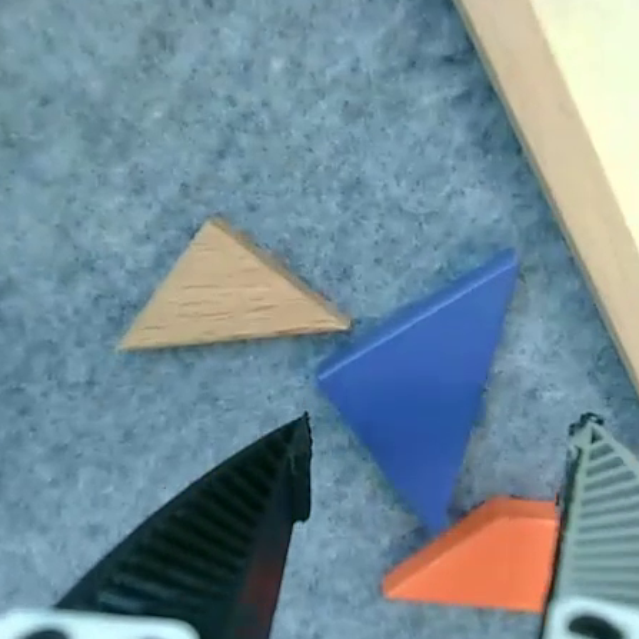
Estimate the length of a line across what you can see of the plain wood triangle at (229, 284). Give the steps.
Actual span ≈ 2.3 cm
Edge pixels: (224, 223), (235, 339)
Span in the image = √((235 - 224)² + (339 - 223)²) = 117 px
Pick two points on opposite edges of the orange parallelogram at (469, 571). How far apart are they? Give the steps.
Actual span ≈ 2.2 cm
Edge pixels: (466, 606), (475, 509)
Span in the image = √((475 - 466)² + (606 - 509)²) = 97 px
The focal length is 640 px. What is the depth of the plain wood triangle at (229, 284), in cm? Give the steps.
Depth = focal length × actual span / span in the image = 640 × 2.3 / 117 = 12.6 cm
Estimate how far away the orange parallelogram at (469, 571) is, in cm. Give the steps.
Depth = focal length × actual span / span in the image = 640 × 2.2 / 97 = 14.5 cm
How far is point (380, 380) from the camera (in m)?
0.13
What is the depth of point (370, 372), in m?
0.13
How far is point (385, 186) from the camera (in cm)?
12.5
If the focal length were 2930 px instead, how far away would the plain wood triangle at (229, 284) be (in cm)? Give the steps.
Depth = focal length × actual span / span in the image = 2930 × 2.3 / 117 = 57.6 cm
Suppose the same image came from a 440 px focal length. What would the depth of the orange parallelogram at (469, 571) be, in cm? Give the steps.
Depth = focal length × actual span / span in the image = 440 × 2.2 / 97 = 10.0 cm
